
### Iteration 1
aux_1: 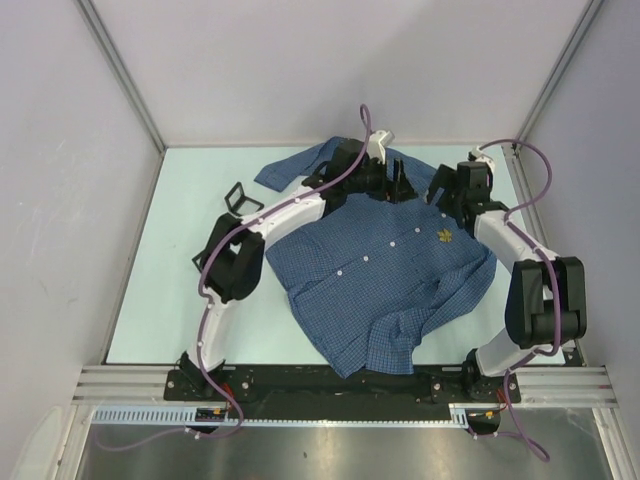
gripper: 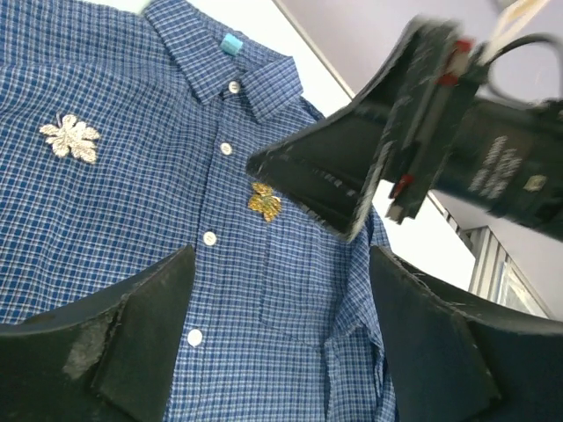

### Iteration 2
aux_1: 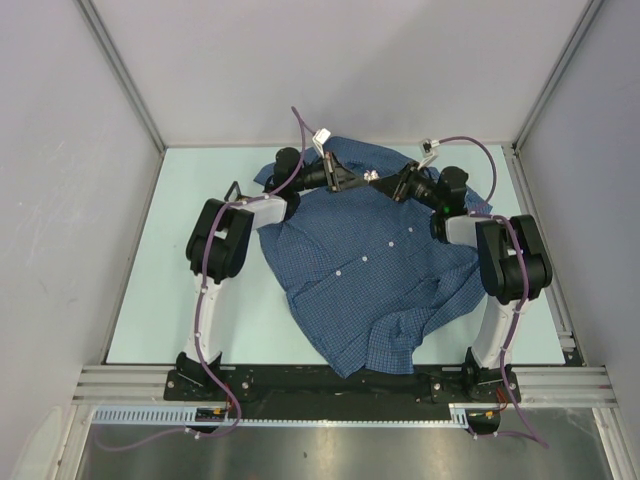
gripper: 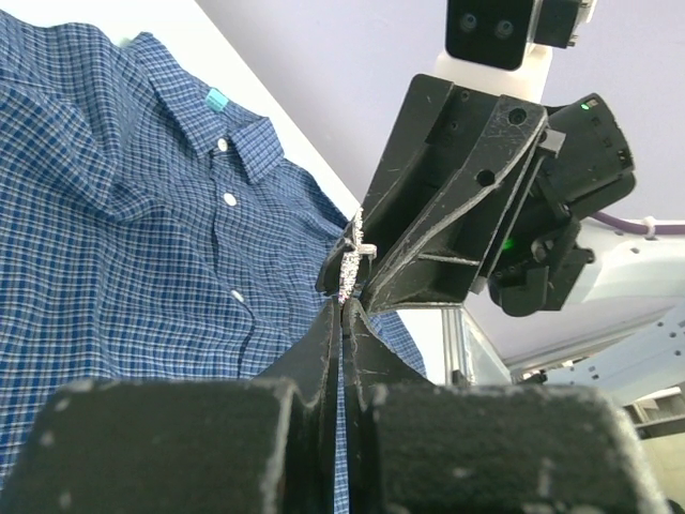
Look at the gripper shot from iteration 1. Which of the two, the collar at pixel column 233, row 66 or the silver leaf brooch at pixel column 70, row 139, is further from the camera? The collar.
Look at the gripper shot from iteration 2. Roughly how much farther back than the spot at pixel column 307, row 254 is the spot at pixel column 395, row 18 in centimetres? Approximately 8cm.
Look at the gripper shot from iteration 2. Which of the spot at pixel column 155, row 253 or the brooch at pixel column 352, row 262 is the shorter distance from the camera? The brooch at pixel column 352, row 262.
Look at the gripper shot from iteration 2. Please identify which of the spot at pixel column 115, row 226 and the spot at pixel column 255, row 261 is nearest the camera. The spot at pixel column 115, row 226.
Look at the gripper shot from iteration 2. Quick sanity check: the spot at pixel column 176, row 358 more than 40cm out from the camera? No.
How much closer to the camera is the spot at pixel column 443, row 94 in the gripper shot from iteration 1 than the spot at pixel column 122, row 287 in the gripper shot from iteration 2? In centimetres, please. 11cm.
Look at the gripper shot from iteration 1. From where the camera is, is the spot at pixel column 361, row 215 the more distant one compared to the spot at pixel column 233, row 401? No.
